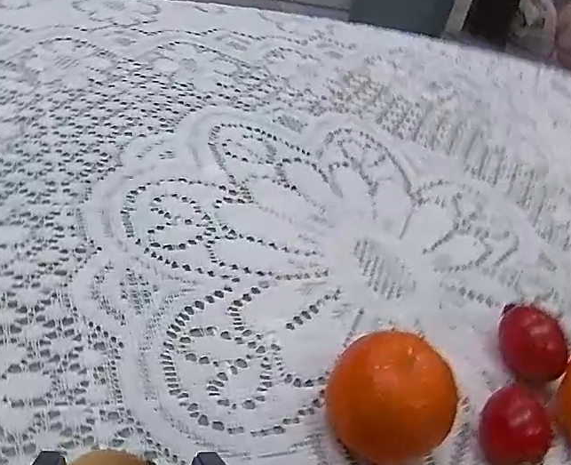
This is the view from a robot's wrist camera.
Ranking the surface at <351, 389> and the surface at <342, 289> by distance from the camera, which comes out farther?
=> The surface at <342, 289>.
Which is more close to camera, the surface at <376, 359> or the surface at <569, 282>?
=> The surface at <376, 359>.
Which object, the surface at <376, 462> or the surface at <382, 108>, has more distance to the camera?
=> The surface at <382, 108>.
